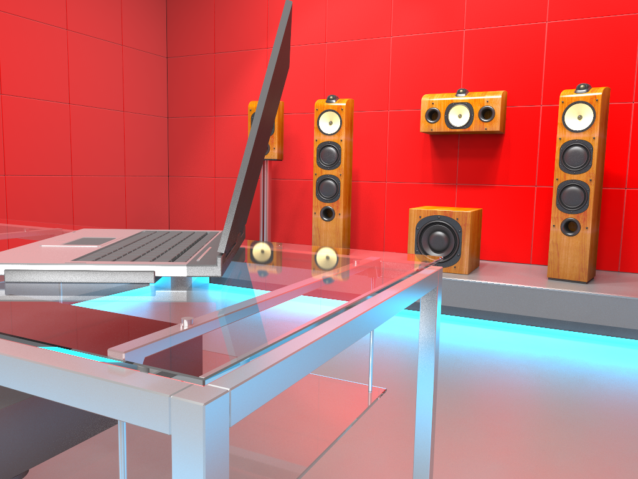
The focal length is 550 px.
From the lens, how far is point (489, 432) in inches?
69.1

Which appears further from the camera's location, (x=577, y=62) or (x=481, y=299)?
(x=577, y=62)

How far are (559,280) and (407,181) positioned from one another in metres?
1.27

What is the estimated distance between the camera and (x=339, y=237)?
11.6 ft

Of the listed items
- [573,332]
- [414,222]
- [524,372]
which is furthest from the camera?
[414,222]

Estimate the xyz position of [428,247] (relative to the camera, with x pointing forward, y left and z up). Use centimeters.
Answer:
(323, -64, -5)

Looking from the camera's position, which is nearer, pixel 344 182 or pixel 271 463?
pixel 271 463

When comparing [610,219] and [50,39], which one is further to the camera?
[50,39]

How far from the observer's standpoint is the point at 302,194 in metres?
4.25

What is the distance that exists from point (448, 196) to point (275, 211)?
1.37 metres

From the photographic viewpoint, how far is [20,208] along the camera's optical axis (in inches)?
141

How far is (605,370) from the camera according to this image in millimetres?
2340

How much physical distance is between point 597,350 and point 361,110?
222 centimetres

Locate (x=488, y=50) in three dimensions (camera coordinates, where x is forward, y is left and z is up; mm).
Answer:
(3541, -1088, 1212)

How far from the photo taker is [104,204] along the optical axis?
13.8ft

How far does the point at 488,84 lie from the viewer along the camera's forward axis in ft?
11.7

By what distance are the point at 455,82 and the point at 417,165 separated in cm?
59

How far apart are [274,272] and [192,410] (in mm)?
332

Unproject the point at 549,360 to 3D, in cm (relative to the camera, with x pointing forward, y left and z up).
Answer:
(246, -103, -54)

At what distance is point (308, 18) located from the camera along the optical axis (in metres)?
4.08

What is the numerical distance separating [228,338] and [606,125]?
3130 mm

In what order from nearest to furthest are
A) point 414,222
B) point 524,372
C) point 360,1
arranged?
point 524,372 → point 414,222 → point 360,1

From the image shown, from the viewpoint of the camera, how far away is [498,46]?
11.5 ft
